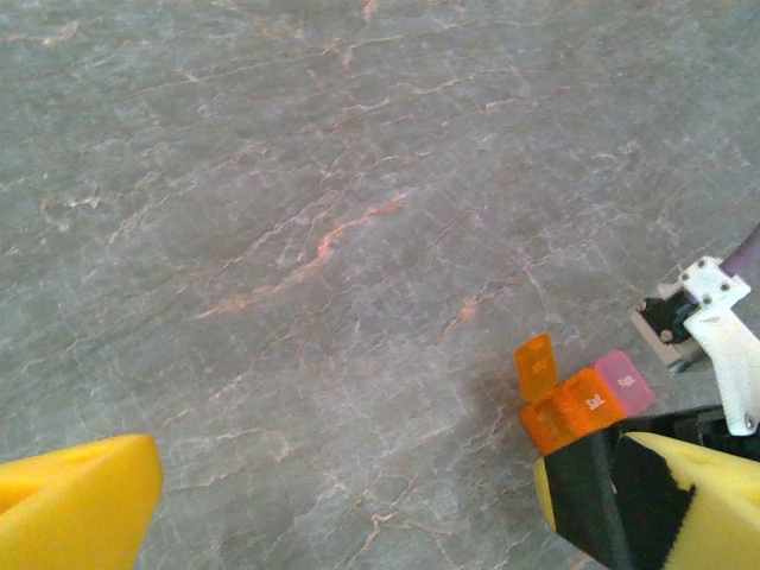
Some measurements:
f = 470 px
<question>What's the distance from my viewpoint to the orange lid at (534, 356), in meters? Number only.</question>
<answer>0.291</answer>
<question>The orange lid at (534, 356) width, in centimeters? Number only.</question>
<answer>2.4</answer>
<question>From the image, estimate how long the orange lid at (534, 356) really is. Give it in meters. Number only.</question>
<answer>0.037</answer>
